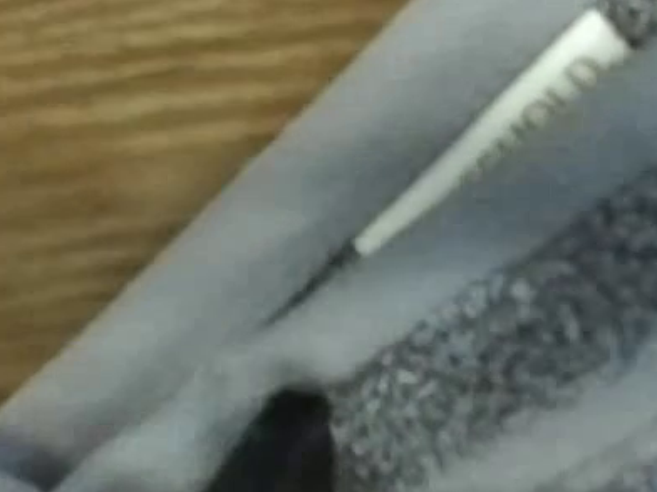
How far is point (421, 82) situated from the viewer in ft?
0.500

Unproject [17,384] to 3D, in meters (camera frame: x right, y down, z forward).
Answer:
(-0.043, 0.019, 0.176)

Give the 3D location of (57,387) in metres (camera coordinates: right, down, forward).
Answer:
(-0.035, 0.019, 0.165)

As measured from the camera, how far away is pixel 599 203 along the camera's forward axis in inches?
5.90

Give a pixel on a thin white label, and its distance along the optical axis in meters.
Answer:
[501,126], 0.152 meters

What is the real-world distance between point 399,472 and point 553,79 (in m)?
0.054

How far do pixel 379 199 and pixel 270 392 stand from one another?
2.8 centimetres

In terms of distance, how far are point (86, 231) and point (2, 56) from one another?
2.5cm

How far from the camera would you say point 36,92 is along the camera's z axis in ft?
0.542

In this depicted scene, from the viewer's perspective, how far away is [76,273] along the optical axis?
6.73 inches

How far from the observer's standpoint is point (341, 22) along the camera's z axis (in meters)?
0.159

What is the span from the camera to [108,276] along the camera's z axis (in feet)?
0.560

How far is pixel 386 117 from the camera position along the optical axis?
0.154 metres

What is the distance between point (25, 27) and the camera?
163 millimetres

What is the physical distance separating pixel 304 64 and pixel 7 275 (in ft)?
0.164
